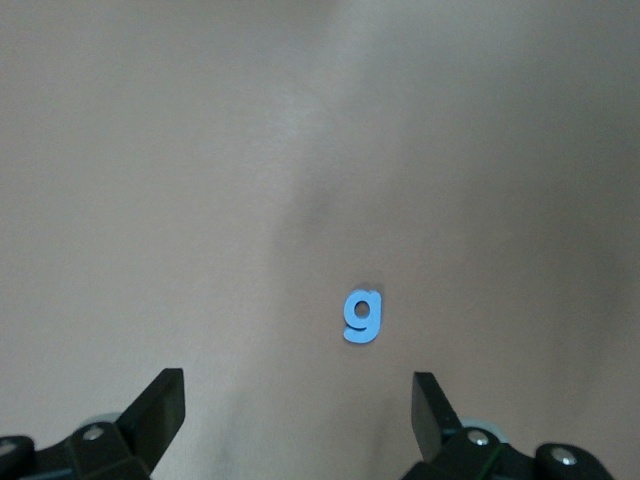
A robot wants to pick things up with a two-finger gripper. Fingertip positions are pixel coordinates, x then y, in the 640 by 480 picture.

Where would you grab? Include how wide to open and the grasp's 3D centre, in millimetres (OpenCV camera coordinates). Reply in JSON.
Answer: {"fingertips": [[327, 314], [395, 315]], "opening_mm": 44, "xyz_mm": [25, 46, 252]}

